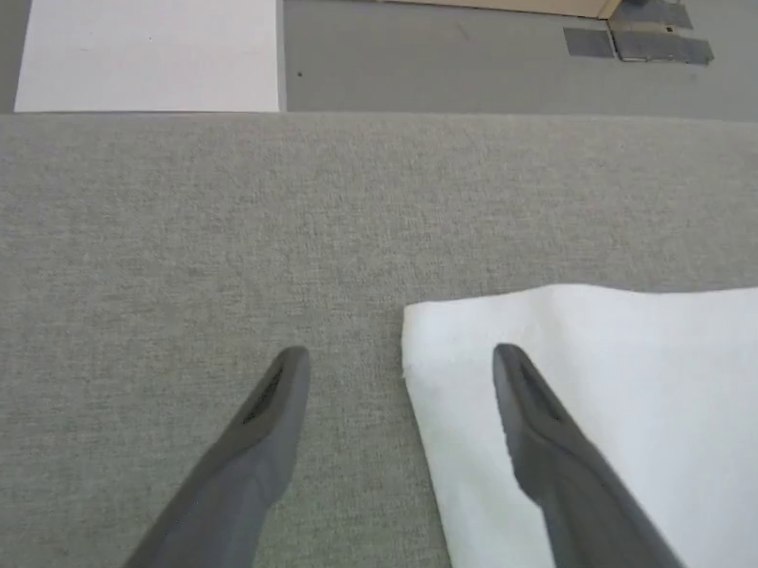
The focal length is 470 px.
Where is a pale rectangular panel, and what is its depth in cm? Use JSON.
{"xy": [148, 52], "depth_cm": 41.6}
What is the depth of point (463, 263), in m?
0.173
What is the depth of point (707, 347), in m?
0.166
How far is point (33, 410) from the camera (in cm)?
14.4
